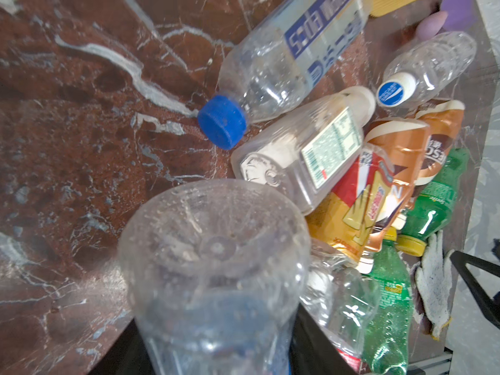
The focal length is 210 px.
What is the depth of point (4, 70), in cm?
11.0
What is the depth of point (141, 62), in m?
0.141
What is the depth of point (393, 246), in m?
0.277
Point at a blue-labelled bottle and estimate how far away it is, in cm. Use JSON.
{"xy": [274, 67], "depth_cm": 13.1}
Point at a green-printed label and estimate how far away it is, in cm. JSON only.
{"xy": [439, 192], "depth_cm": 28.3}
